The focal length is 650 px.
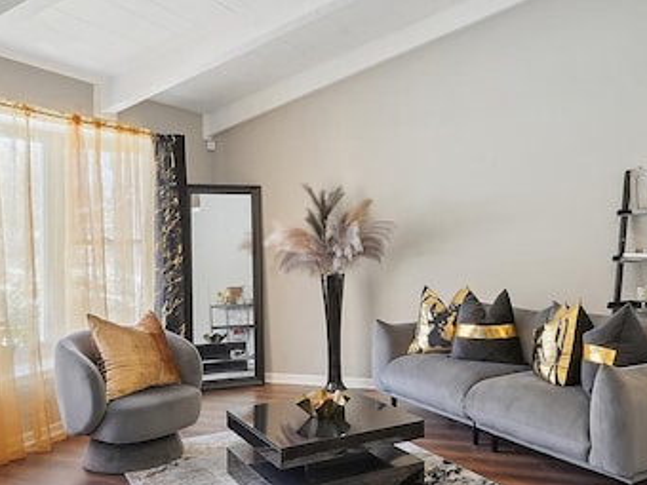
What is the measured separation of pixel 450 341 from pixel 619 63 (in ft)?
7.71

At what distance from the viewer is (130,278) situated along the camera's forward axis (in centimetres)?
519

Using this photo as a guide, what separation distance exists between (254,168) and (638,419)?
4.21 m

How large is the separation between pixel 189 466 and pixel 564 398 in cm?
219

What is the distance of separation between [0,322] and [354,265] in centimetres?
272

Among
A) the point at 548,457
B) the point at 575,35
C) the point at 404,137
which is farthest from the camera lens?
the point at 404,137

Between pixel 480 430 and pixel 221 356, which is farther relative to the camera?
pixel 221 356

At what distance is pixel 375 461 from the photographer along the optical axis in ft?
11.3

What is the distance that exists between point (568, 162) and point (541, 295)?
1024 mm

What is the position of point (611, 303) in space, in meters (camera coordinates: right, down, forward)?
(2.02, 0.43, 4.35)

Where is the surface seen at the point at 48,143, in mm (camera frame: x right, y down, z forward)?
(-1833, -669, 4609)

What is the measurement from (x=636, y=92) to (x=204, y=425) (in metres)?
3.92

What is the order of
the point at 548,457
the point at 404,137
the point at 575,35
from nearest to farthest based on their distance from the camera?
the point at 548,457 → the point at 575,35 → the point at 404,137

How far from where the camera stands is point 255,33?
4252 millimetres

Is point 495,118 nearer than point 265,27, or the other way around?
point 265,27

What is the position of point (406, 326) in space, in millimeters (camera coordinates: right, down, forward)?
(660, 657, 5068)

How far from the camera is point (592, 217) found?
15.0 feet

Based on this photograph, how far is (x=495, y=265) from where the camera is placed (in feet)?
16.5

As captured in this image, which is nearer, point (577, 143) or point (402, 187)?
point (577, 143)

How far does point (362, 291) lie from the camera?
226 inches

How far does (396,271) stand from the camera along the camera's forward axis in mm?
5547

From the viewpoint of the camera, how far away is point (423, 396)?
437 cm

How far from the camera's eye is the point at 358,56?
542 cm
